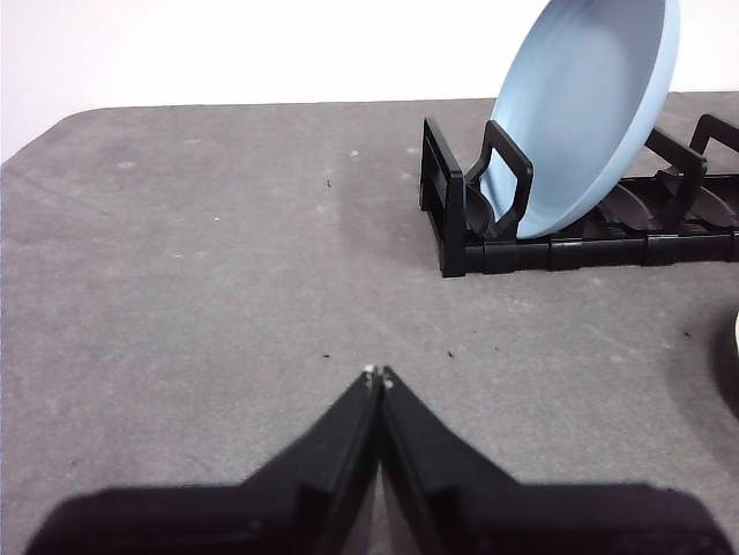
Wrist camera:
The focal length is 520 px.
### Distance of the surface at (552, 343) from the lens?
Maybe 0.310 meters.

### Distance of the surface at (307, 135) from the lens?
Maybe 0.604 meters.

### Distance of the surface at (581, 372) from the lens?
Maybe 0.290 meters.

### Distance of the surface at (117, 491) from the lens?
Maybe 0.057 meters.

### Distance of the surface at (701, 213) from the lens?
Maybe 0.403 meters.

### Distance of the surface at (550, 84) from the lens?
Maybe 0.415 meters.

